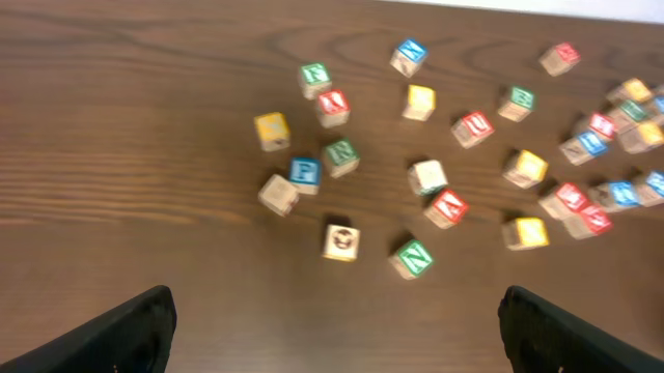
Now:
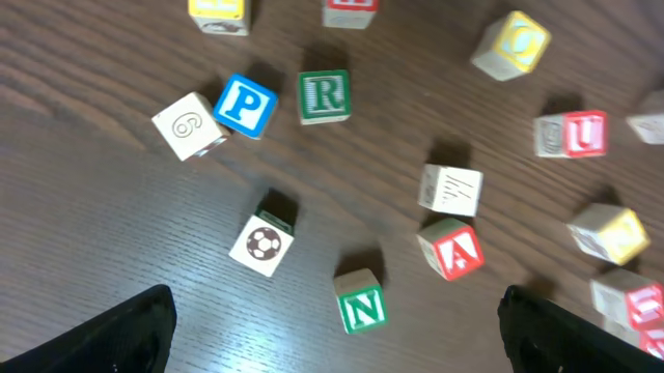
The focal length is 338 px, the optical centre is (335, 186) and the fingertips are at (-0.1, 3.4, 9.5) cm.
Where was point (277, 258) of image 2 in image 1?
[354, 244]
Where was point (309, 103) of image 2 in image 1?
[335, 159]
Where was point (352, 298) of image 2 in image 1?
[404, 253]
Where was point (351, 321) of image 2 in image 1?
[413, 269]
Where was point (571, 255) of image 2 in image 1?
[517, 193]
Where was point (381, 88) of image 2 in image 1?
[366, 146]
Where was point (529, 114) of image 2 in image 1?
[446, 129]
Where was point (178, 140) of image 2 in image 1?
[276, 200]
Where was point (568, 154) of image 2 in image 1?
[476, 138]
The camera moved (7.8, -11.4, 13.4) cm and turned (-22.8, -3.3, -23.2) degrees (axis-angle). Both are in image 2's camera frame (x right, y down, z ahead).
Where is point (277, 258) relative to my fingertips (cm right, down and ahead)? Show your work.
Same point in image 1: (354, 244)
Lens distortion: small
Corrected for the turn = (354, 244) rotated by (22.8, 3.3, 23.2) degrees = (376, 118)
Shift in y = 118 - 258 = -140 px
Pixels from centre = 118 - 186 = -68 px
Depth = (focal length × move down - pixels from centre × move ahead) / shift = (338 × (-11.4) - (-68) × 13.4) / (-140) = (-3853.2 - (-911.2)) / (-140) = -2942 / (-140) = 21.0 cm
Right of the camera = (x - centre x) × depth / focal length = (277 - 335) × 21.0 / 338 = -3.6 cm
Down from the camera = (y - centre y) × depth / focal length = (258 - 186) × 21.0 / 338 = 4.5 cm
From the fingertips = (right, down, depth) - fingertips = (-3.6, 4.5, 21.0) - (-0.1, 3.4, 9.5) = (-3.5, 1.1, 11.5) cm
If I closed now, would that point be between the fingertips? no
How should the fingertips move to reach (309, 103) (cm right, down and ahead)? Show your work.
Same point in image 1: (335, 159)
Lens distortion: small
Corrected for the turn = (335, 159) rotated by (22.8, 3.3, 23.2) degrees = (397, 22)
Shift in x = 397 - 309 = 88 px
Pixels from centre = 397 - 335 = 62 px
Depth = (focal length × move right - pixels from centre × move ahead) / shift = (338 × 7.8 - 62 × 13.4) / 88 = (2636.4 - 830.8) / 88 = 1805.6 / 88 = 20.5 cm
Right of the camera = (x - centre x) × depth / focal length = (309 - 335) × 20.5 / 338 = -1.6 cm
Down from the camera = (y - centre y) × depth / focal length = (103 - 186) × 20.5 / 338 = -5.0 cm
From the fingertips = (right, down, depth) - fingertips = (-1.6, -5.0, 20.5) - (-0.1, 3.4, 9.5) = (-1.5, -8.4, 11.0) cm
If I closed now, would that point be between the fingertips? no
